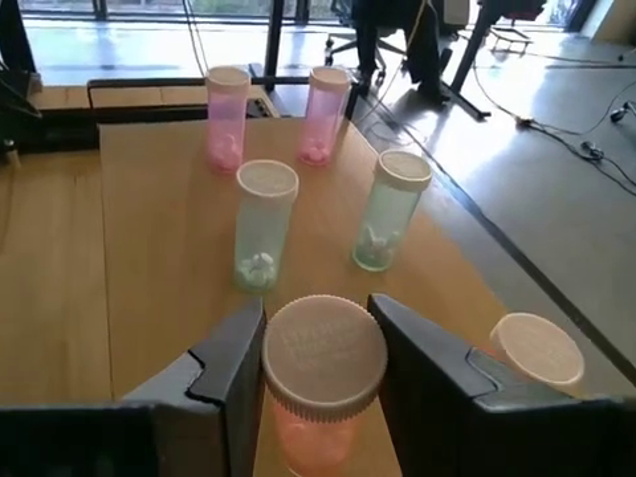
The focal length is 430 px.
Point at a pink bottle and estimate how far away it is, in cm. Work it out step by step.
Pixel: (227, 80)
Edges: (227, 66), (227, 172)
Size in pixels = 172 - 66 = 106 px
Real size ≈ 6.6 cm
Depth = focal length × real size / size in pixels = 430 × 6.6 / 106 = 26.8 cm
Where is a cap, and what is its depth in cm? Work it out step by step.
Pixel: (323, 355)
Edges: (324, 296), (324, 422)
Size in pixels = 422 - 296 = 126 px
Real size ≈ 2.6 cm
Depth = focal length × real size / size in pixels = 430 × 2.6 / 126 = 8.9 cm
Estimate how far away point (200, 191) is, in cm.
26.6
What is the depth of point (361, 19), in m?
2.734
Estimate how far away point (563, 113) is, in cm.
293.6
